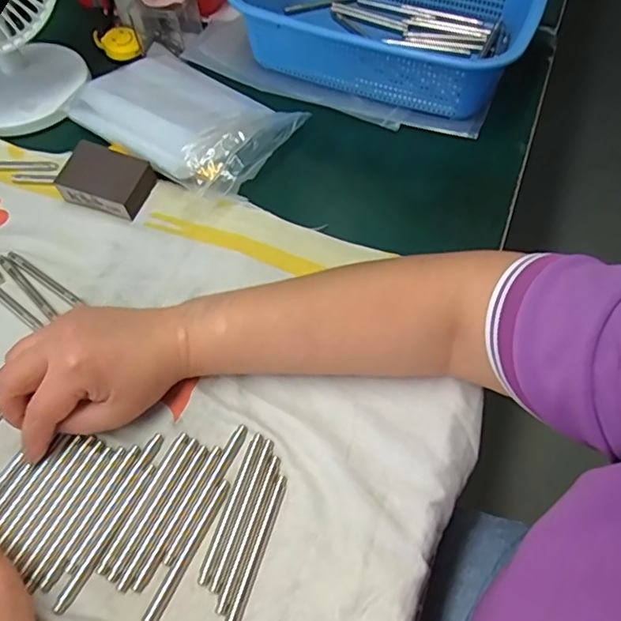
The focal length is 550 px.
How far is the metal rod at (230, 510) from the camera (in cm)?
34.4
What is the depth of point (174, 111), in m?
0.507
